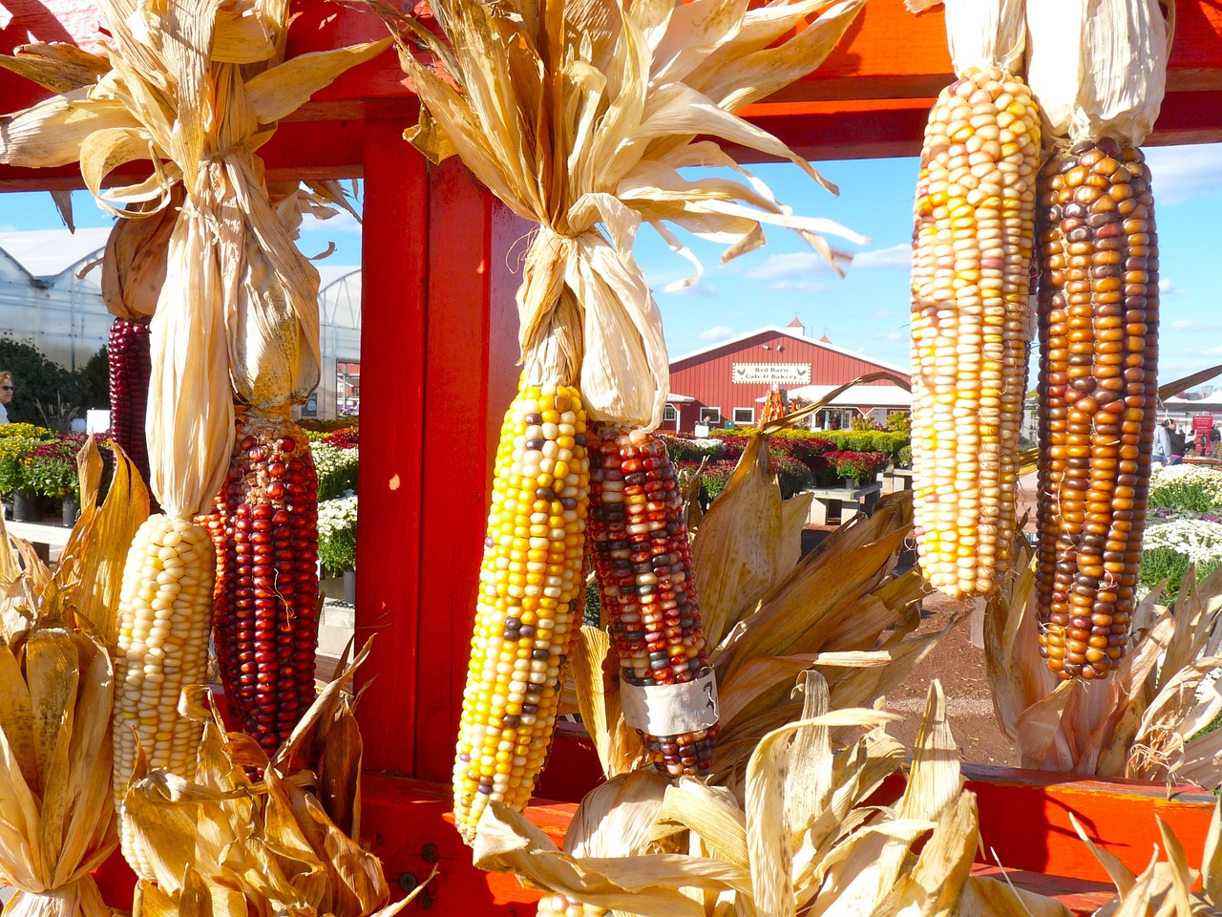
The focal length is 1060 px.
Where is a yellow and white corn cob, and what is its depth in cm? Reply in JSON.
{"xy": [970, 324], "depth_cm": 38.9}
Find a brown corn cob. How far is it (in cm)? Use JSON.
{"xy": [1095, 398], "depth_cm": 38.6}
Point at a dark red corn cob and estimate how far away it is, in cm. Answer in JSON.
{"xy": [648, 579], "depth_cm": 41.8}
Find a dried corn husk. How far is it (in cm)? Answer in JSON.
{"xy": [138, 260], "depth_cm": 61.9}
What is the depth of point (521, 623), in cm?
41.7
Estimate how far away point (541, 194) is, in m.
0.423
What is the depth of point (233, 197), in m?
0.483
